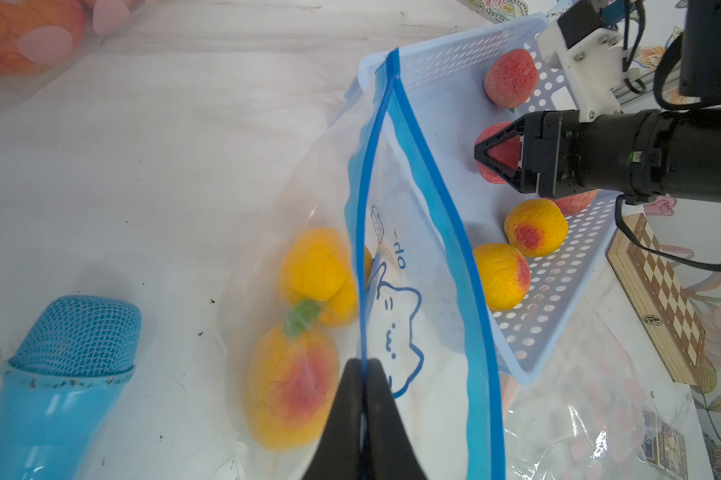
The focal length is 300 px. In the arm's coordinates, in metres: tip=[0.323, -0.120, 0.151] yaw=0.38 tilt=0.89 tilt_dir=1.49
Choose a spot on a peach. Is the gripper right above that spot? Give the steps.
Peach: at (14, 15)
Going straight down, the gripper lands at: (270, 340)
Gap right in the image ≈ -0.148 m
Gap up in the image ≈ 0.148 m
Image right, in the arm's axes = (cos(yaw), sin(yaw)) = (cos(0.38), sin(0.38)) = (0.929, 0.371)
Image up, in the arm's axes = (-sin(yaw), cos(yaw)) = (-0.371, 0.929)
Move = gap right × image right + gap up × image up = -0.148 × (0.929, 0.371) + 0.148 × (-0.371, 0.929) = (-0.192, 0.083) m
Target = tip + move = (0.323, -0.120) + (-0.192, 0.083) = (0.131, -0.037) m
Length of the move = √((-0.192)² + 0.083²) = 0.209 m
Lined up (within 0.02 m)? 0.209 ≥ 0.02, so no
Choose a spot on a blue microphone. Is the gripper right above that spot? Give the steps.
Blue microphone: at (67, 373)
Going straight down, the gripper lands at: (270, 340)
Gap right in the image ≈ -0.097 m
Gap up in the image ≈ -0.005 m
Image right, in the arm's axes = (cos(yaw), sin(yaw)) = (cos(0.38), sin(0.38)) = (0.929, 0.371)
Image up, in the arm's axes = (-sin(yaw), cos(yaw)) = (-0.371, 0.929)
Move = gap right × image right + gap up × image up = -0.097 × (0.929, 0.371) + (-0.005) × (-0.371, 0.929) = (-0.088, -0.041) m
Target = tip + move = (0.323, -0.120) + (-0.088, -0.041) = (0.235, -0.161) m
Length of the move = √((-0.088)² + (-0.041)²) = 0.097 m
Lined up (within 0.02 m)? 0.097 ≥ 0.02, so no
